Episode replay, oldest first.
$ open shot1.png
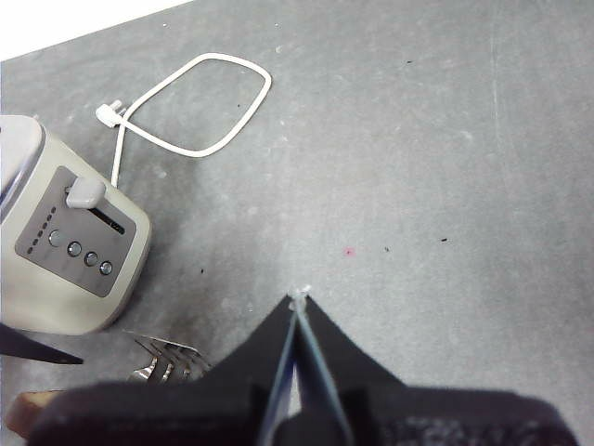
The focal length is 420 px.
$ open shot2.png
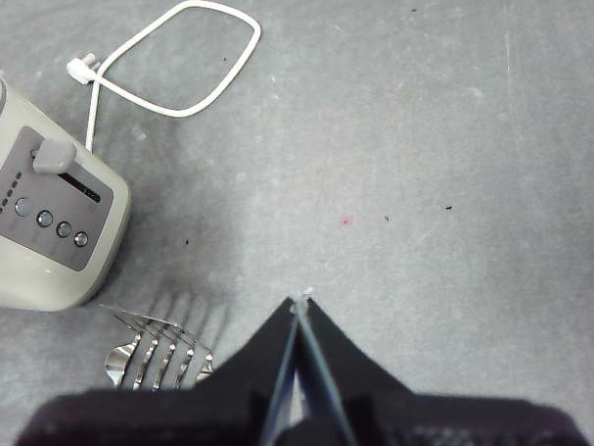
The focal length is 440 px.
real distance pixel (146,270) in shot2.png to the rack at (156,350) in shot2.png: 0.082 m
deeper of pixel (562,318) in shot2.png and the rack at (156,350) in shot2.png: the rack at (156,350) in shot2.png
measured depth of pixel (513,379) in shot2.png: 0.306 m
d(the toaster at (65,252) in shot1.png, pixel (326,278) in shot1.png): 0.230 m
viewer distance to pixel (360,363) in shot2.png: 0.091 m
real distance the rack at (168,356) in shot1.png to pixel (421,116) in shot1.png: 0.361 m
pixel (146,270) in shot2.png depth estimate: 0.435 m
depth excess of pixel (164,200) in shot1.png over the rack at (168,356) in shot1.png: 0.107 m
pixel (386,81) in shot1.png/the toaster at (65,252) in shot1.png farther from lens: pixel (386,81) in shot1.png
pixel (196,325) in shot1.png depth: 0.415 m
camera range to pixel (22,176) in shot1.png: 0.326 m
